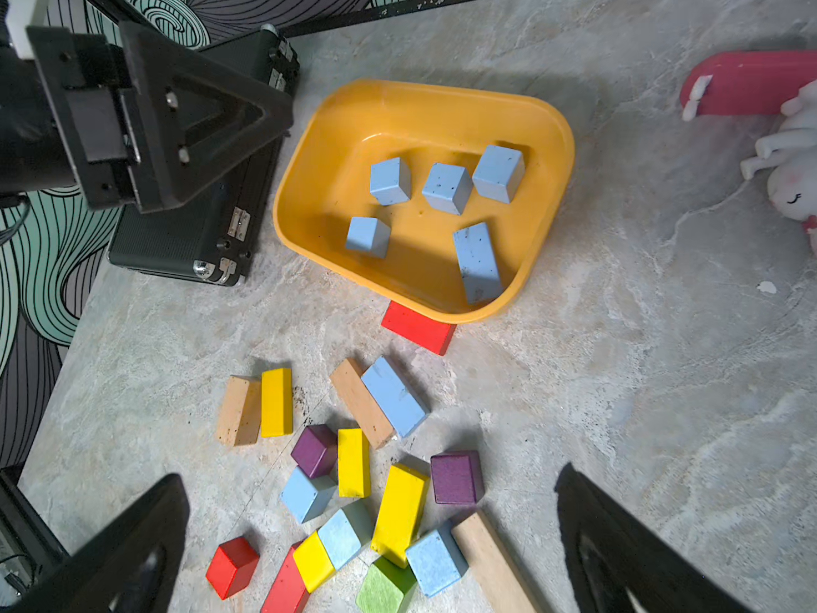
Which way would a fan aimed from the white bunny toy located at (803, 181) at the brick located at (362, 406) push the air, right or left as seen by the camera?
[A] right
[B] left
B
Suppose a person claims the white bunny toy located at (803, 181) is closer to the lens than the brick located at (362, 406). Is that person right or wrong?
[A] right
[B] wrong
A
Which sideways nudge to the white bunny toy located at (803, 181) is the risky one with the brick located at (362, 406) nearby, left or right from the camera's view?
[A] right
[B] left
B
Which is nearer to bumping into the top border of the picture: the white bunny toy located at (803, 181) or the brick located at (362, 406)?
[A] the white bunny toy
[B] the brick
A
